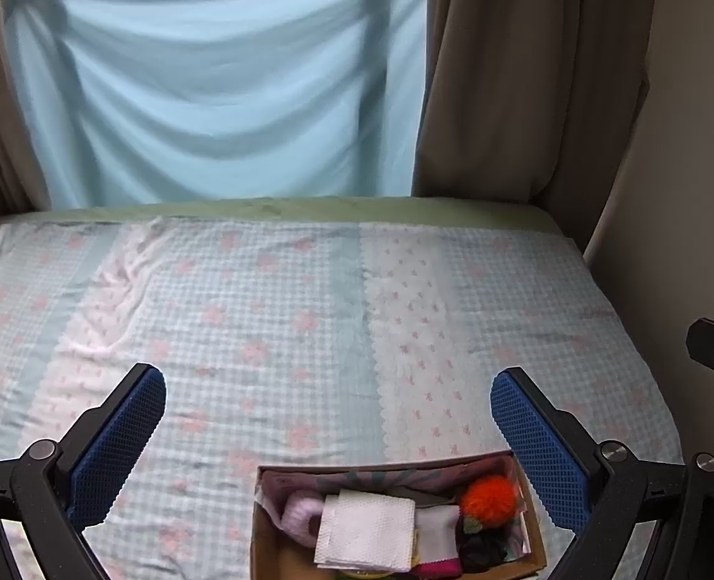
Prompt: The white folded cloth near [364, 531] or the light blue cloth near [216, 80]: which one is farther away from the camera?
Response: light blue cloth

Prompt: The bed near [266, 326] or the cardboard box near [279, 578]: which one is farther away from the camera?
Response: bed

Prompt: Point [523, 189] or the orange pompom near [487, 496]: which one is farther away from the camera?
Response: point [523, 189]

